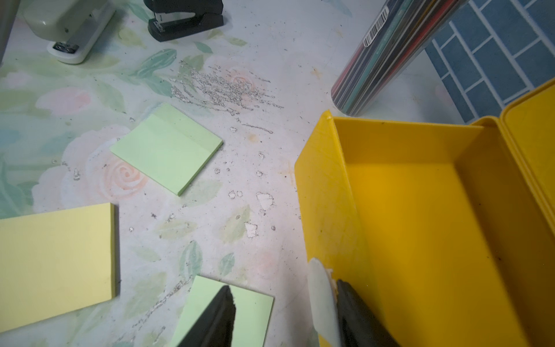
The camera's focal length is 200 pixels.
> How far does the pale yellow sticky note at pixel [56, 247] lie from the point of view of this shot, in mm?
Approximately 161 millimetres
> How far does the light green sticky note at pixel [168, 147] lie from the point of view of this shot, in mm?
Approximately 214 millimetres
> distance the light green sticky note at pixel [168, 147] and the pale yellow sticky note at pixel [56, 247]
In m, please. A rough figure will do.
Approximately 0.12 metres
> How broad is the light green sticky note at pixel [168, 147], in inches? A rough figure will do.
Approximately 3 inches
